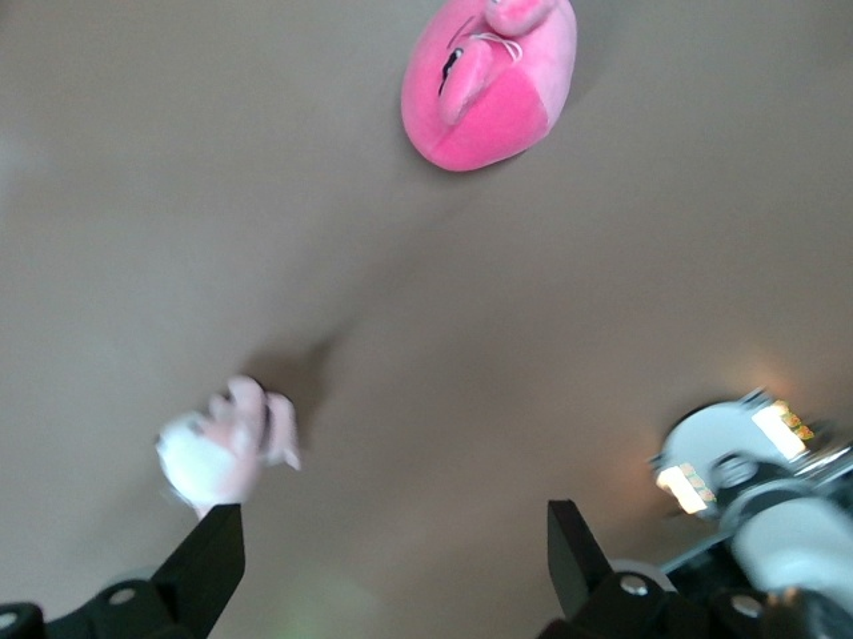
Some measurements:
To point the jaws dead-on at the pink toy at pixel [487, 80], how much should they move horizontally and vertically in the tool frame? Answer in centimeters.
6.0 centimetres right / 22.6 centimetres up
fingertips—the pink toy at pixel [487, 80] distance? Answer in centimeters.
36.7 centimetres
